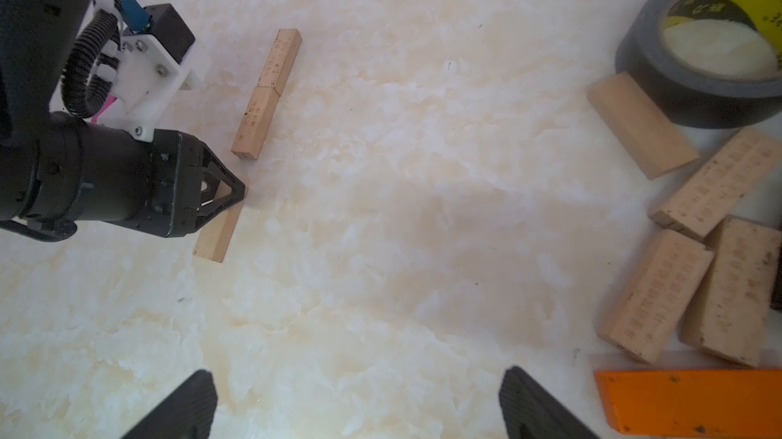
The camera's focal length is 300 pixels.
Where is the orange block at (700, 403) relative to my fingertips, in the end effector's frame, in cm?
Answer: 18.6 cm right, 6.8 cm down, 4.1 cm forward
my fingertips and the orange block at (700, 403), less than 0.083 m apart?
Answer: no
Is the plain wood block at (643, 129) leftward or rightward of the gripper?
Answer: right
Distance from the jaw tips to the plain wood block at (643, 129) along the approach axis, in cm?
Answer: approx. 15.2 cm
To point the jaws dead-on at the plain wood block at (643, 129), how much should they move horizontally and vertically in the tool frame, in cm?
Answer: 20.2 cm right, 4.4 cm up
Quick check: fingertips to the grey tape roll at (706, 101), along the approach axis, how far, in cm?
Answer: approx. 14.5 cm
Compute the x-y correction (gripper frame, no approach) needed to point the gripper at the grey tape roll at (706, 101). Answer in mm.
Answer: 229 mm right, 62 mm up
